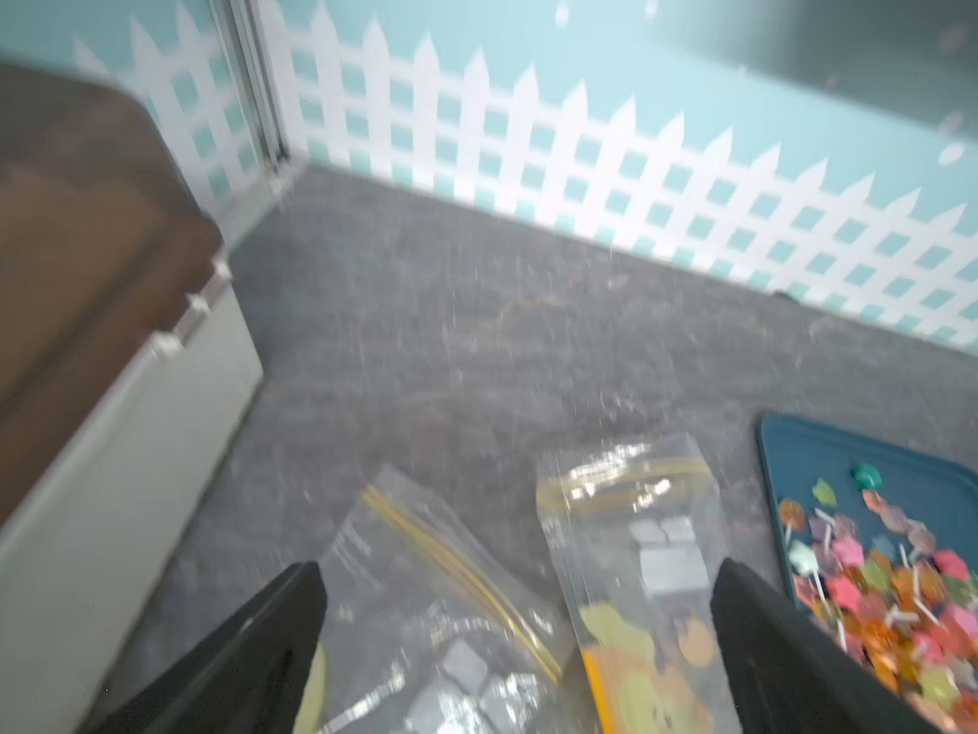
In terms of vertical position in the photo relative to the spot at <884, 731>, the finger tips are further up.
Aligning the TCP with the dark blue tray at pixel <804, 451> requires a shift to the right.
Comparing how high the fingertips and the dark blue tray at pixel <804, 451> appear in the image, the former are lower.
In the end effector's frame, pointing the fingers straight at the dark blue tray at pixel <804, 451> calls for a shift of 29.8 cm right and 18.5 cm down.
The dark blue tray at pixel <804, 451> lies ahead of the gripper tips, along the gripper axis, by 27.3 cm.
